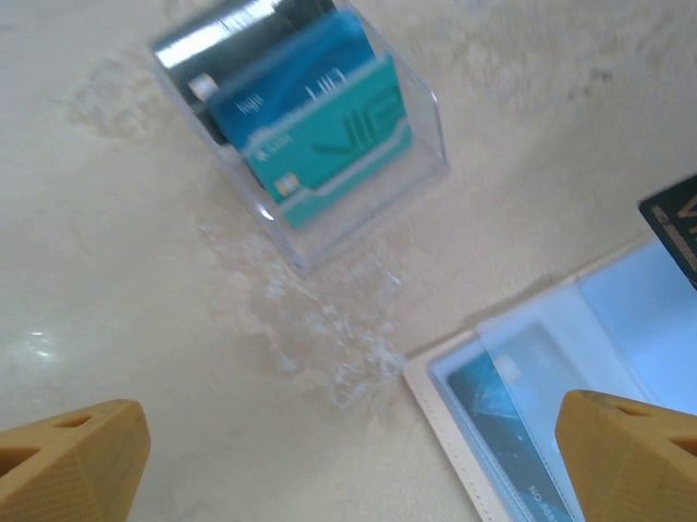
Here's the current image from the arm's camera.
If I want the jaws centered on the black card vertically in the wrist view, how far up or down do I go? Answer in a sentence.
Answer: The up/down move of the end effector in its own frame that lines it up with the black card is 2.4 centimeters up.
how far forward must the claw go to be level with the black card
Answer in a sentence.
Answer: Along where the gripper points, the separation between its tips and the black card is 6.5 centimeters.
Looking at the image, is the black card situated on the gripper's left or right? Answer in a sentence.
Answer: In this image, the black card sits on the gripper's right.
